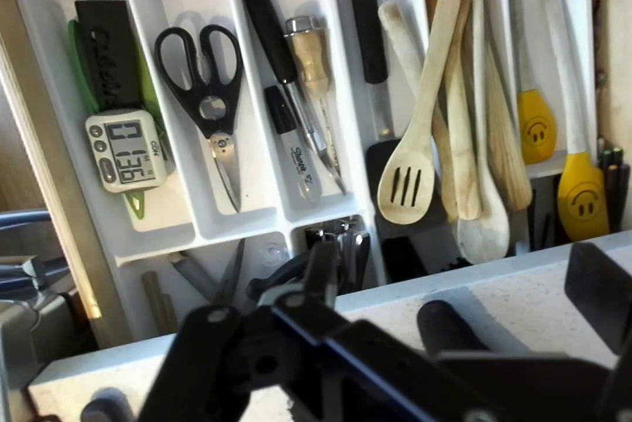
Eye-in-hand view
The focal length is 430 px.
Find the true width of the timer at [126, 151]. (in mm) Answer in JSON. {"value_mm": 65}
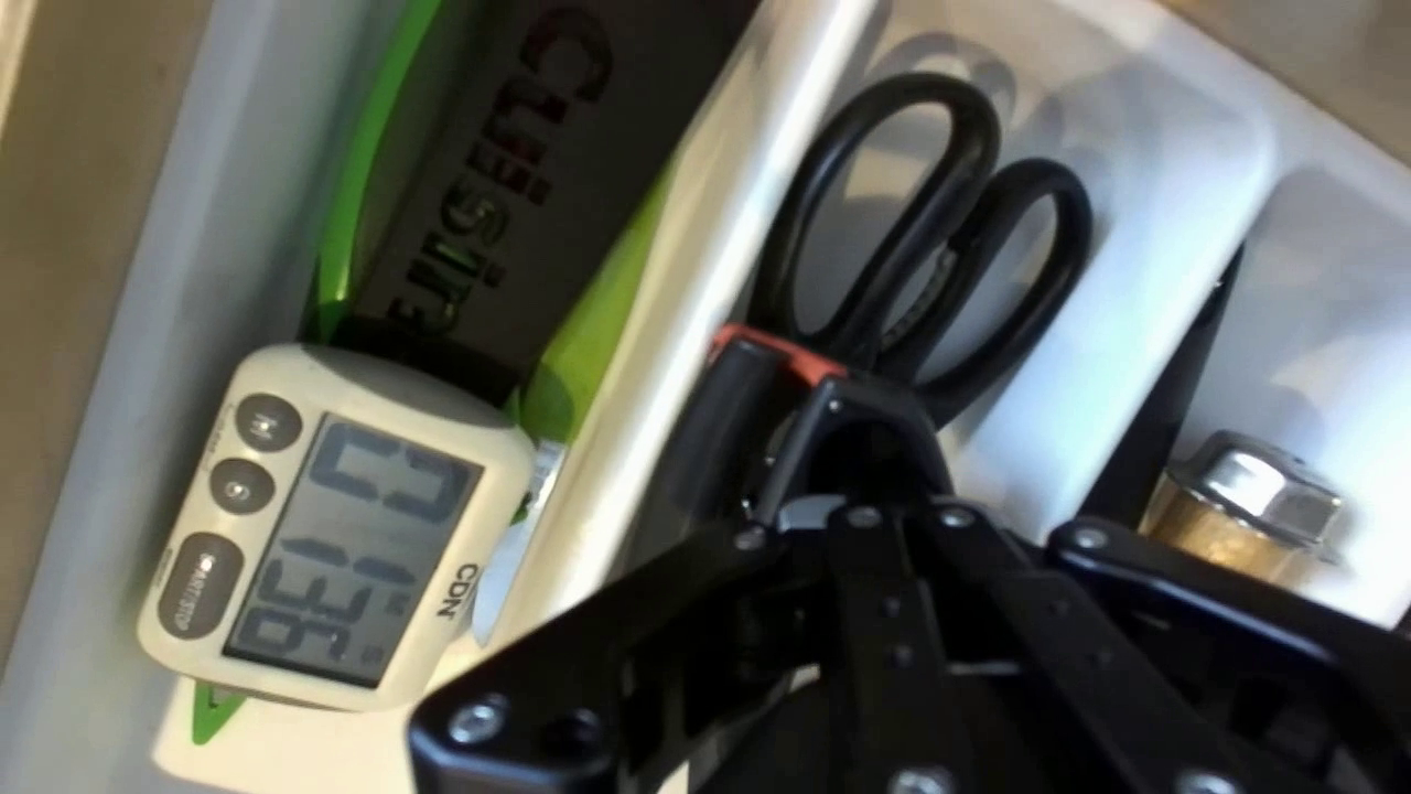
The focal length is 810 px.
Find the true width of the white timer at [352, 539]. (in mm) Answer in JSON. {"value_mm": 62}
